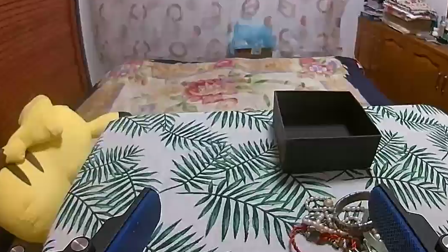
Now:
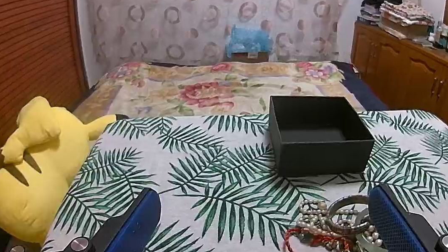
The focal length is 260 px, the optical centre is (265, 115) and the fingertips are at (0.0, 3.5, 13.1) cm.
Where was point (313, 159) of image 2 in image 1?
[318, 155]
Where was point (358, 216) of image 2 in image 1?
[365, 213]
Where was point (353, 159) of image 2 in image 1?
[359, 155]
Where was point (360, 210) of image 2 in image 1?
[367, 207]
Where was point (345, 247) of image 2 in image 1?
[352, 245]
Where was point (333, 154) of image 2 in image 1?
[339, 150]
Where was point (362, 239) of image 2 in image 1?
[370, 237]
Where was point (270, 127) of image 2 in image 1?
[274, 123]
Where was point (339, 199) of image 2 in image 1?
[345, 196]
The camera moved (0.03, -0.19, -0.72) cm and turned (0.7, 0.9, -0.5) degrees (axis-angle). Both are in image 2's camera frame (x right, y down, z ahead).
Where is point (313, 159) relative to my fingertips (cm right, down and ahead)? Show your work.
Match in image 1: (318, 155)
Lens distortion: small
With the camera's turn undone = (318, 155) rotated by (-0.7, -0.9, 0.5) degrees = (313, 159)
Parallax in x = 313 − 313 = 0 px, too small to triangulate
Estimated depth ≈ 32.1 cm
Right of the camera ≈ 6.1 cm
Down from the camera ≈ 5.6 cm
From the fingertips = (right, down, depth) − fingertips = (6.1, 5.6, 32.1) − (0.0, 3.5, 13.1) = (6.1, 2.1, 19.0) cm
Would closing now pinch that exact spot? no
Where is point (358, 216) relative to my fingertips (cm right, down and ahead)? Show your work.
Match in image 1: (365, 213)
Lens distortion: too large to triangulate
Estimated depth ≈ 26.6 cm
Right of the camera ≈ 10.6 cm
Down from the camera ≈ 11.4 cm
From the fingertips = (right, down, depth) − fingertips = (10.6, 11.4, 26.6) − (0.0, 3.5, 13.1) = (10.6, 7.9, 13.5) cm
Would closing now pinch that exact spot? no
